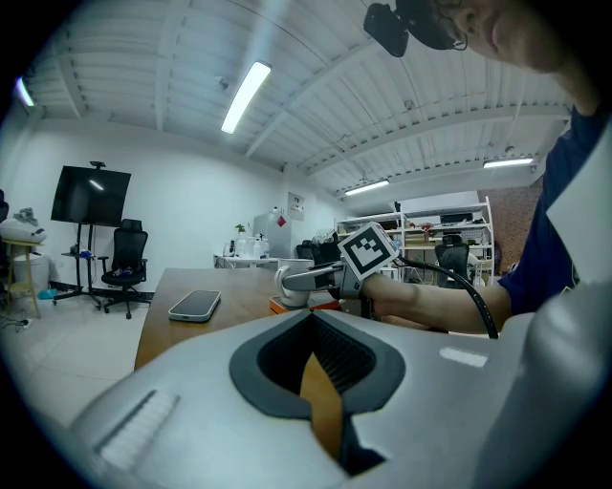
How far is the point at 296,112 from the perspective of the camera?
70.32 inches

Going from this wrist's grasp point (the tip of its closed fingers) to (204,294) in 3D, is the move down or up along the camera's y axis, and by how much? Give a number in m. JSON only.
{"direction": "down", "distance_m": 0.081}

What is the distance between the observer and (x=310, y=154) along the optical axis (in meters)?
2.902

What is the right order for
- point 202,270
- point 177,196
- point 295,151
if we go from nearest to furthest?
point 202,270 < point 177,196 < point 295,151

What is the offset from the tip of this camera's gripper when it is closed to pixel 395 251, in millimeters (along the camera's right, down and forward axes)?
(116, -38, 76)

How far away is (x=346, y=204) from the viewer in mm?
4819

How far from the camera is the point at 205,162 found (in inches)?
81.48

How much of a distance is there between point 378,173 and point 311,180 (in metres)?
1.796

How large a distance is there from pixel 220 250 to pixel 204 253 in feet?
0.909

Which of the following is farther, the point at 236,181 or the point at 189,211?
the point at 236,181

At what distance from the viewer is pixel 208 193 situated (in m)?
2.142

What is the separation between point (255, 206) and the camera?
9.029 ft

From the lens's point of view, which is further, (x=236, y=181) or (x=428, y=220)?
(x=428, y=220)

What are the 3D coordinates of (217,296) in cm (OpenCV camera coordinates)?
(-22.1, 13.7, 30.9)

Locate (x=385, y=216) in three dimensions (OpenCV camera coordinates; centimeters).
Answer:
(222.0, -70.7, 378.9)

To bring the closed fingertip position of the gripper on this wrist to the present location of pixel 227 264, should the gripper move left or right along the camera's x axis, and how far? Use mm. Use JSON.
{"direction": "left", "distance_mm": 1262}

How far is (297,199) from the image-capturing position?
10.971ft

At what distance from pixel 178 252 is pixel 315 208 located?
10.237 ft

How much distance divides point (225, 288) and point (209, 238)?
221.2 centimetres

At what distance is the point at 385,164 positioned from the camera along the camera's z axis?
9.724 feet

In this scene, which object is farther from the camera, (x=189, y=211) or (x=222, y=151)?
(x=222, y=151)

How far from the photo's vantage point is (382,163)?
295.1cm

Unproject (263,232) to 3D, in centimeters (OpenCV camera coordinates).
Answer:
(-73.9, -14.4, 235.1)

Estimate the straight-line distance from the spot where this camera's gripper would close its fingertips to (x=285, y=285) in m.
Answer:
0.147

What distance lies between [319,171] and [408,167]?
2.218m

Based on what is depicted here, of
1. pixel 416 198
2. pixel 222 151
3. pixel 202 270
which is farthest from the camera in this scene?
pixel 416 198

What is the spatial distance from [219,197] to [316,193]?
2.473 meters
